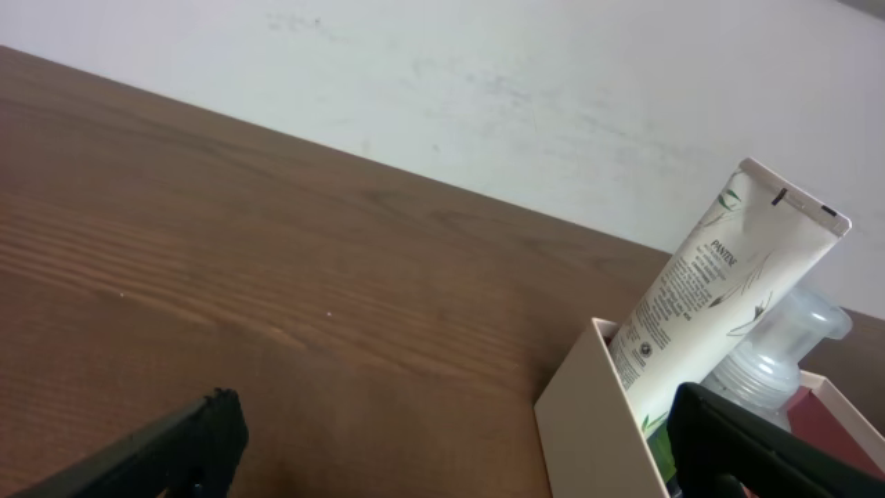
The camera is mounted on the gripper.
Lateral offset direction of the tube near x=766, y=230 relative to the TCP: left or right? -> Right
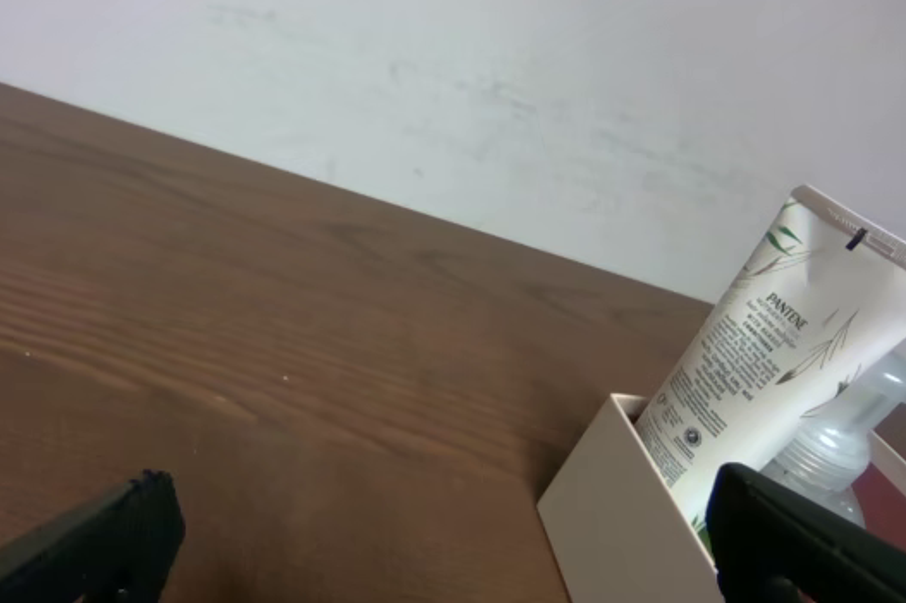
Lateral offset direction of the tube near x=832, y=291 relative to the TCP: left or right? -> Right
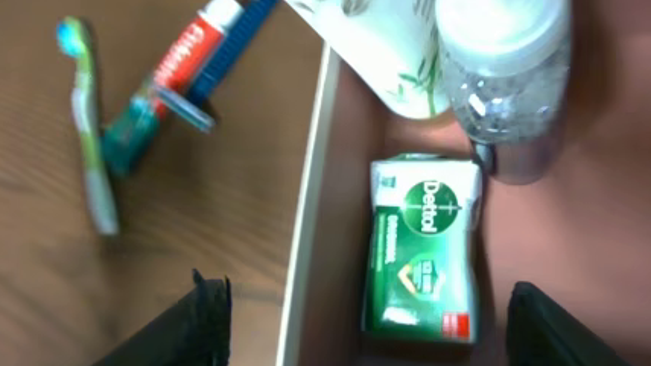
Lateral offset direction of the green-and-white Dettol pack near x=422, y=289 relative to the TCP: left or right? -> Right
